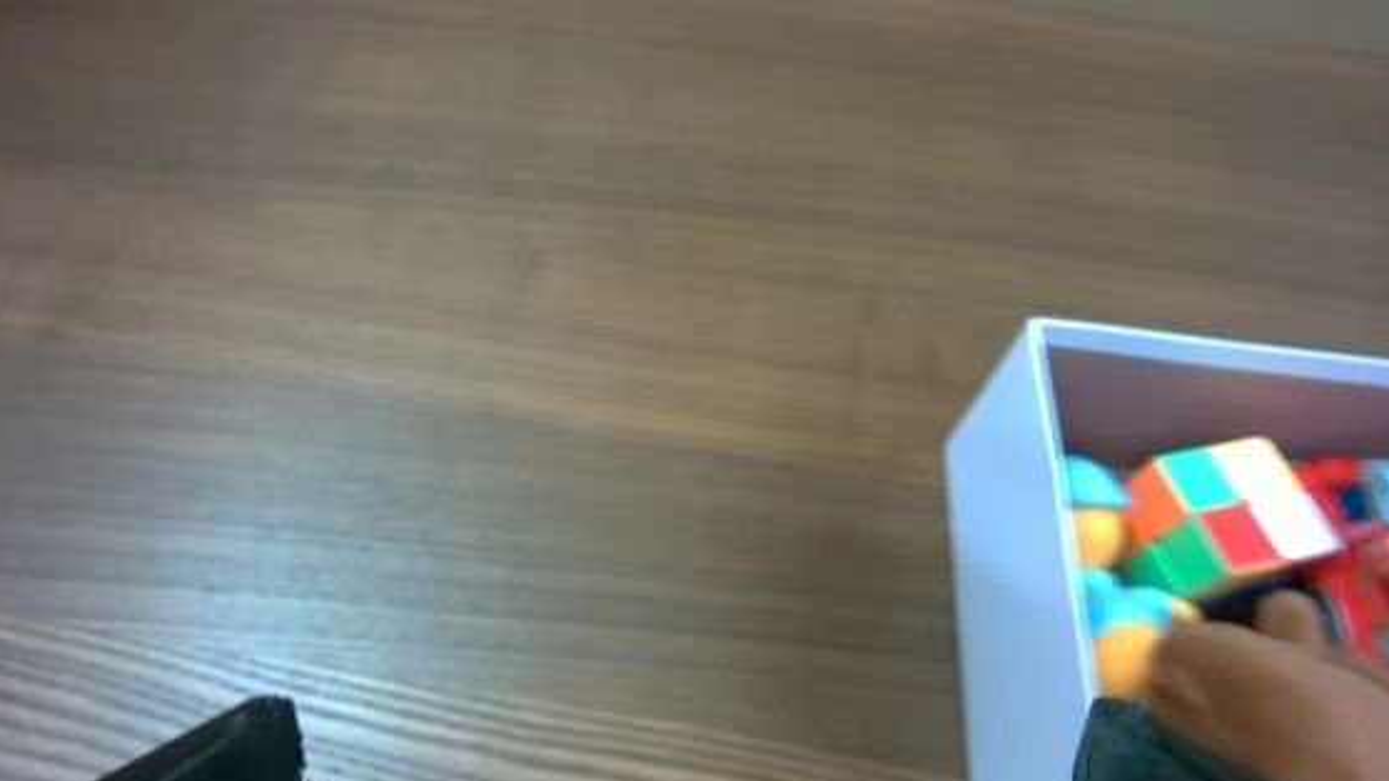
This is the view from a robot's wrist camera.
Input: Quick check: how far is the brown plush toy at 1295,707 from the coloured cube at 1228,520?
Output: 9.3 cm.
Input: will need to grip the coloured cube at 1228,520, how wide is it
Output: 6.4 cm.
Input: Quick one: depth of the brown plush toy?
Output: 22.2 cm.
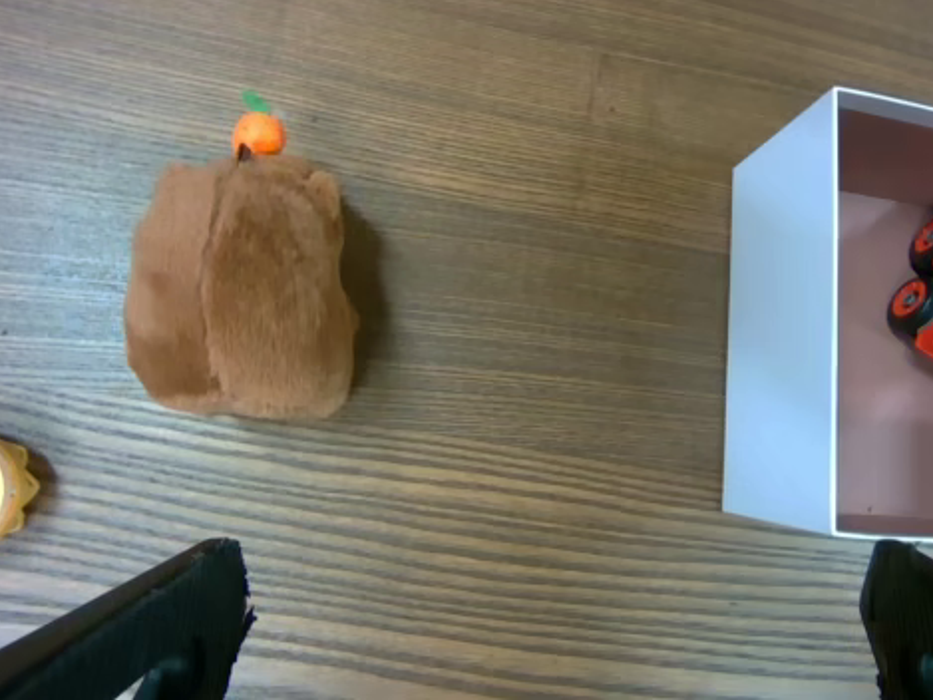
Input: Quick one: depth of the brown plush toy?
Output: 21.9 cm.
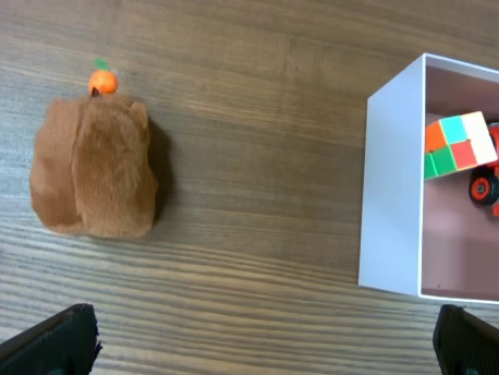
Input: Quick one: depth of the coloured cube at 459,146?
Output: 32.0 cm.
